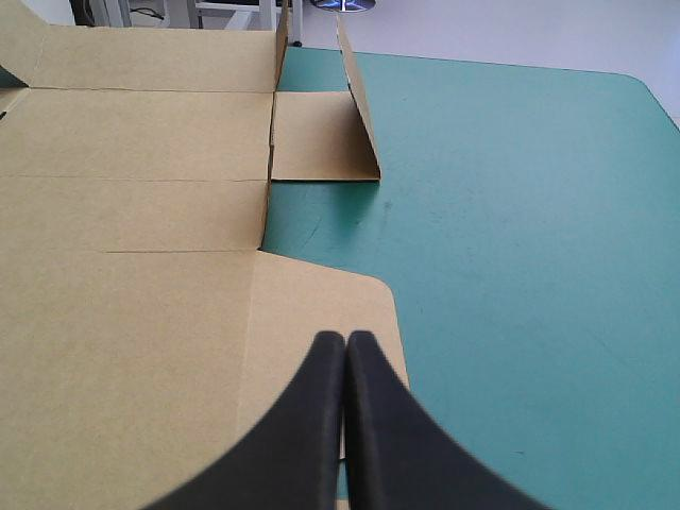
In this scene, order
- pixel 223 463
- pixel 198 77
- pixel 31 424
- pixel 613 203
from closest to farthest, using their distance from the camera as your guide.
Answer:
pixel 223 463 < pixel 31 424 < pixel 613 203 < pixel 198 77

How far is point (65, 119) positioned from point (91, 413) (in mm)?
362

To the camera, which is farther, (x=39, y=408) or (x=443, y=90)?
(x=443, y=90)

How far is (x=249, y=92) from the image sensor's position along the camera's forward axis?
608 mm

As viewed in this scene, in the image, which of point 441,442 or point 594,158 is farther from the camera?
point 594,158

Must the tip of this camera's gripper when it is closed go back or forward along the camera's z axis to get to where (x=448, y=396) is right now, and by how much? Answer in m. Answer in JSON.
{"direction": "forward", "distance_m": 0.185}

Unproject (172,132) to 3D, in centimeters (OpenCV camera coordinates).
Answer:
(-16.7, -9.9, 53.2)

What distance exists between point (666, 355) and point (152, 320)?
0.330 metres

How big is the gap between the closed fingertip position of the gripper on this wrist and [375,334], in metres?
0.221

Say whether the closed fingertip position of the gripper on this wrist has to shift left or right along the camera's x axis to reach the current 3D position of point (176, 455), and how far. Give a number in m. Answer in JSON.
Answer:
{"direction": "left", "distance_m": 0.084}

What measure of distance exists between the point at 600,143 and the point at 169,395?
48.4 centimetres

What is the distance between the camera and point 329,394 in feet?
0.294

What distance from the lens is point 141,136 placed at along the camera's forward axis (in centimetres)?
52.2

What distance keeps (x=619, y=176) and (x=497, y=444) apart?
1.075 feet

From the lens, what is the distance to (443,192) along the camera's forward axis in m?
0.472

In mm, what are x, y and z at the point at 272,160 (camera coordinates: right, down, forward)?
(-63, -66, 500)

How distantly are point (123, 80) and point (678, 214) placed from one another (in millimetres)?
582

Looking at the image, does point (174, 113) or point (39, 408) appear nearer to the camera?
point (39, 408)

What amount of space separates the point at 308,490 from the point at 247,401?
0.819ft

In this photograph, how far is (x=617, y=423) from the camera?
299mm

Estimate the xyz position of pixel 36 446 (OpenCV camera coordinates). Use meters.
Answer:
(-0.156, 0.112, 0.273)

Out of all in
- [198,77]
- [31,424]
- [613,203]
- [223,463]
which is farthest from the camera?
[198,77]

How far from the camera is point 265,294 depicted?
363mm

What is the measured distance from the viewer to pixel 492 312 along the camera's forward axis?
14.18 inches

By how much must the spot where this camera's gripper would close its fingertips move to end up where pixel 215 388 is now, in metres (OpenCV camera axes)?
(-0.072, 0.059, 0.182)

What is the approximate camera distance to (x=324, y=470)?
0.068 metres

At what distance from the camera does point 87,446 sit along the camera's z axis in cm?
27.4
